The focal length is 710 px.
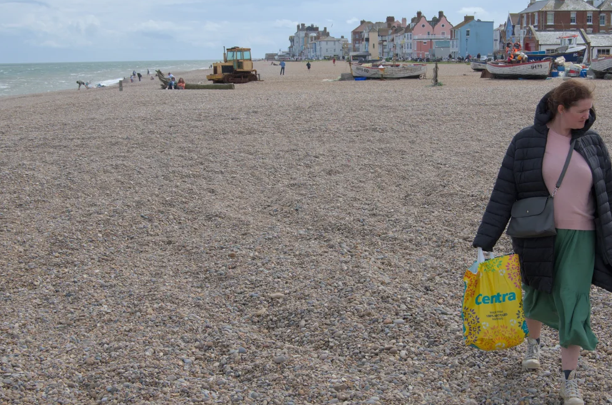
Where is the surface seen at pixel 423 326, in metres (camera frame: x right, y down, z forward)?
(0.84, 0.88, 4.99)

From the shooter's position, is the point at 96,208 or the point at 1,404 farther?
the point at 96,208

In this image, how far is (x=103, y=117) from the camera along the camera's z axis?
16.6 metres

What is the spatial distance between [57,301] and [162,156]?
18.4 feet

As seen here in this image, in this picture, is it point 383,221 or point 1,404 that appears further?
point 383,221

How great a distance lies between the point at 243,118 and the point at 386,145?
4.49 metres

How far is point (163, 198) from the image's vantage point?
8.70 m

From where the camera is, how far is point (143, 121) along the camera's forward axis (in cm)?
1529

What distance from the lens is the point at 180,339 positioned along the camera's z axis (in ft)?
16.3

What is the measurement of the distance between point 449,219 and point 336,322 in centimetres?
281

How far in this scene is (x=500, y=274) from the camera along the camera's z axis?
12.8 ft

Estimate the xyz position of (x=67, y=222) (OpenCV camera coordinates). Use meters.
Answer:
(-2.57, 0.22, 7.80)

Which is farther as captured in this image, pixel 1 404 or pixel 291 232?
pixel 291 232

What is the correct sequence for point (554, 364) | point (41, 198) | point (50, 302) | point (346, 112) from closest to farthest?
point (554, 364)
point (50, 302)
point (41, 198)
point (346, 112)

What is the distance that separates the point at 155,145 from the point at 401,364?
846 centimetres

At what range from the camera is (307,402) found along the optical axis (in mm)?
4054

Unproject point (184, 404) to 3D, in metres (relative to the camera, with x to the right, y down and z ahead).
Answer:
(-0.69, 1.15, 4.05)

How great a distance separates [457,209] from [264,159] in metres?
3.85

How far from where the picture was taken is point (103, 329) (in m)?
5.18

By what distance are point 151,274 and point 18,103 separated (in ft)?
97.0

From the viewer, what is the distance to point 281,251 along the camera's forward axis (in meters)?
6.67

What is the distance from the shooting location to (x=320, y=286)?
5.78 metres

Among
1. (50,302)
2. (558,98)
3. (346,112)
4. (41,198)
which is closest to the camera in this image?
(558,98)
